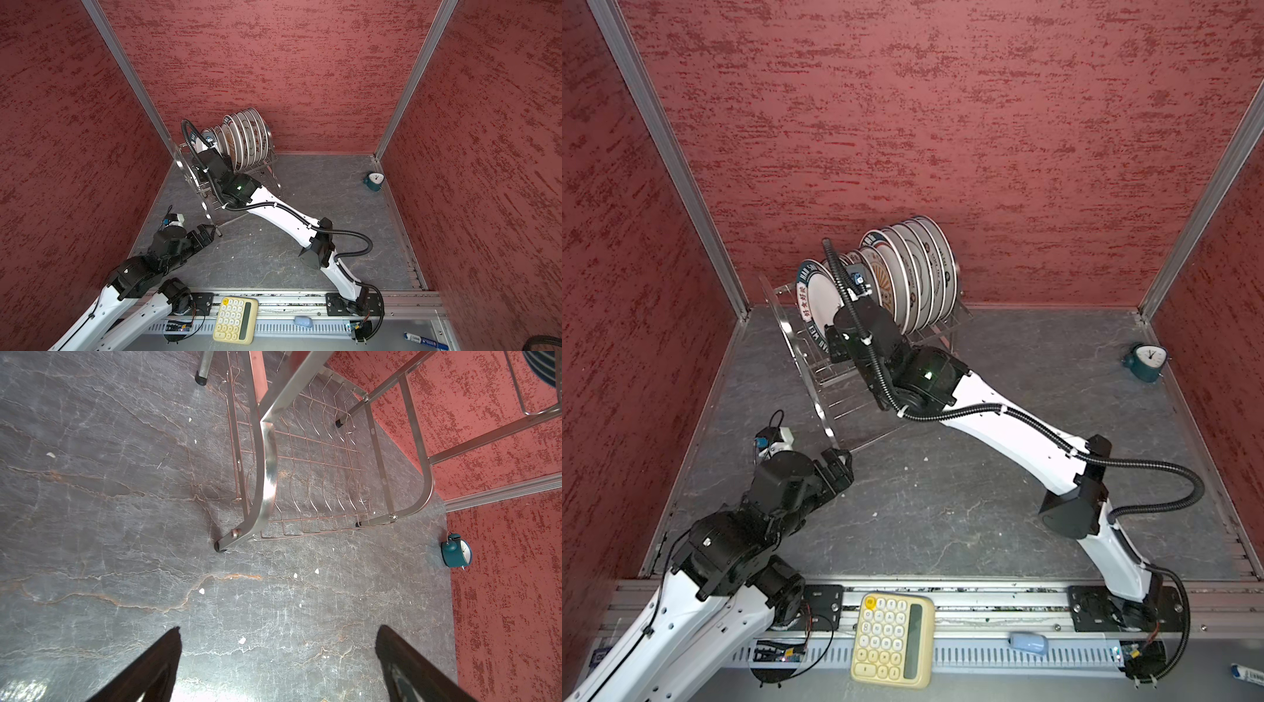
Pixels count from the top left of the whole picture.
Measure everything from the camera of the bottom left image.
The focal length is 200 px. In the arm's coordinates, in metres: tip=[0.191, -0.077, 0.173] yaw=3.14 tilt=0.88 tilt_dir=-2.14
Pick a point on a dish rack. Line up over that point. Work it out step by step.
Dish rack: at (267, 472)
Where the gripper would land: (197, 604)
Error right in the picture ≈ 0.009 m
Error up in the picture ≈ 0.096 m
Picture right, in the arm's axes = (cos(yaw), sin(yaw)) = (cos(3.14), sin(3.14)) = (-1.000, 0.002)
Picture up, in the arm's axes = (-sin(yaw), cos(yaw)) = (-0.002, -1.000)
Move = error right · picture right + error up · picture up = 0.009 · (-1.000, 0.002) + 0.096 · (-0.002, -1.000) = (-0.009, -0.096) m
Target = tip + move = (0.191, -0.077) + (-0.009, -0.096) = (0.182, -0.173) m
Distance to move = √((-0.009)² + (-0.096)²) = 0.096 m
Lined up before the move (within 0.02 m)? 0.096 ≥ 0.02, so no
